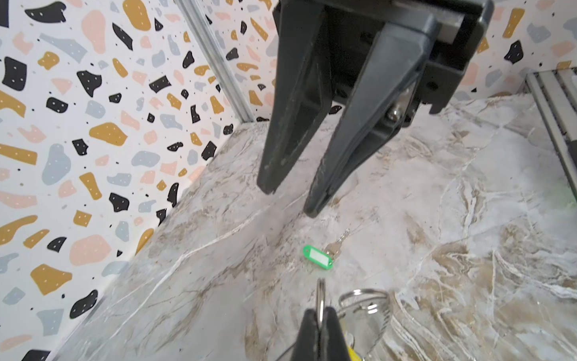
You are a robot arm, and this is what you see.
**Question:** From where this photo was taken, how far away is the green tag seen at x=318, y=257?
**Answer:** Approximately 14.9 inches.

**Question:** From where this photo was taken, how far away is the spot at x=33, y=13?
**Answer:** Approximately 18.5 inches.

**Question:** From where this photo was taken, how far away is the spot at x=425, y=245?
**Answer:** Approximately 13.7 inches.

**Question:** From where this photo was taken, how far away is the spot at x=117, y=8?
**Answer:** Approximately 22.5 inches.

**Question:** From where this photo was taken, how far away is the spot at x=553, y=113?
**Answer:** Approximately 16.2 inches.

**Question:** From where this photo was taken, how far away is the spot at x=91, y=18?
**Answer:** Approximately 21.0 inches.

